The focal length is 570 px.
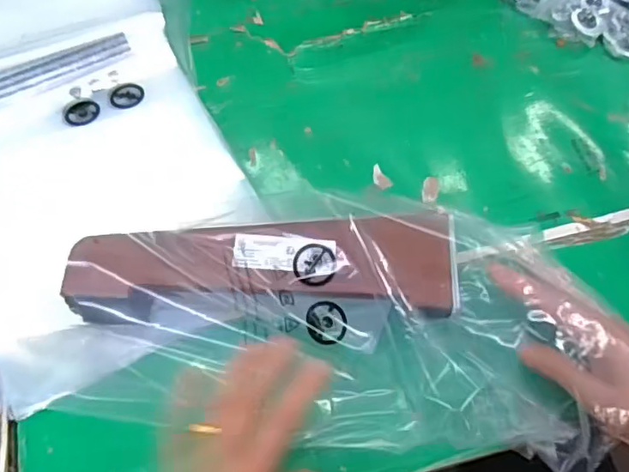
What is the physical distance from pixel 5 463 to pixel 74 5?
474 mm

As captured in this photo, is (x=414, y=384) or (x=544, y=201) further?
(x=544, y=201)

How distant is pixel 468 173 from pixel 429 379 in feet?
0.67

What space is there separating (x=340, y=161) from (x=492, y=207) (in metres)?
0.15

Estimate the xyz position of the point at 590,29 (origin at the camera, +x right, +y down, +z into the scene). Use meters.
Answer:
(0.284, -0.212, 0.592)

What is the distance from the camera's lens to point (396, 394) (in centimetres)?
43.8

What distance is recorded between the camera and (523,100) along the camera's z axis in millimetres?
571

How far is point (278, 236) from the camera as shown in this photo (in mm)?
458

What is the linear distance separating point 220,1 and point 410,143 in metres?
0.28

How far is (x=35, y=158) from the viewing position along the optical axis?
0.54m

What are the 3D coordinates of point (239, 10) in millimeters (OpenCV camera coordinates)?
(-83, -249, 636)

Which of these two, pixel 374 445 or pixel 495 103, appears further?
pixel 495 103

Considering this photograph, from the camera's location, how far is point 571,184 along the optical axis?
0.52 meters

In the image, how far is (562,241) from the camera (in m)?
0.50

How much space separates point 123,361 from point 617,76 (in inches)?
21.21

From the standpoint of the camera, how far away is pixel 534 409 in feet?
1.41

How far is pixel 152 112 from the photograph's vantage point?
1.845 ft

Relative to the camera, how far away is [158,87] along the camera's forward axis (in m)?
0.57

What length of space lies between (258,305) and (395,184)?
186mm

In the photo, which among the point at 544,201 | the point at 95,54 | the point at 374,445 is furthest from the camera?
the point at 95,54

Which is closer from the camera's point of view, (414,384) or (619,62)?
(414,384)

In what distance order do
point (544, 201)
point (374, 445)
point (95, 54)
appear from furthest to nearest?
point (95, 54)
point (544, 201)
point (374, 445)

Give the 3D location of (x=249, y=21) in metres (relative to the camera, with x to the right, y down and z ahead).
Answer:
(-0.071, -0.234, 0.628)
